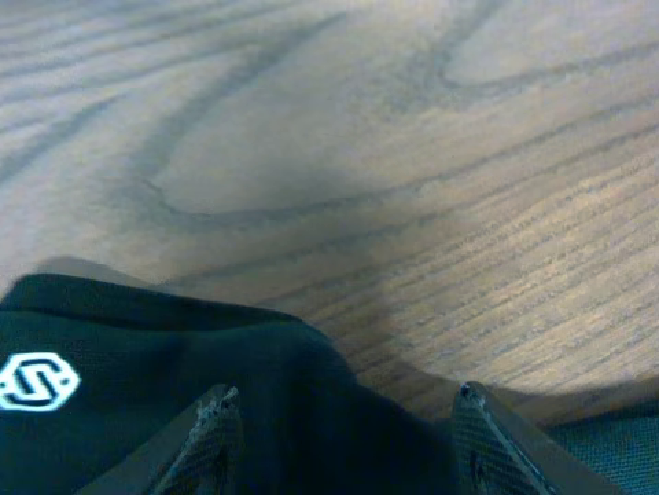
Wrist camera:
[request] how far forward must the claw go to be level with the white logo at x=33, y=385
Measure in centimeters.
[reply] 2.2
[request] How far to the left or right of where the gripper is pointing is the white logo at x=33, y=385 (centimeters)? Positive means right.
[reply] -8.7
